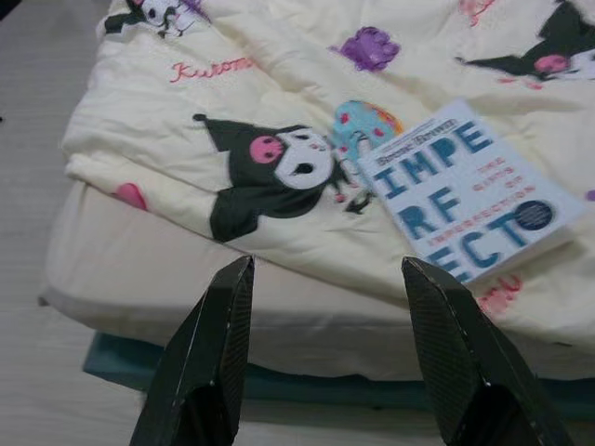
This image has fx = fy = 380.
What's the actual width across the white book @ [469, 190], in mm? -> about 144mm
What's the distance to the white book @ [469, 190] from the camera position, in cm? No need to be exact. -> about 39cm
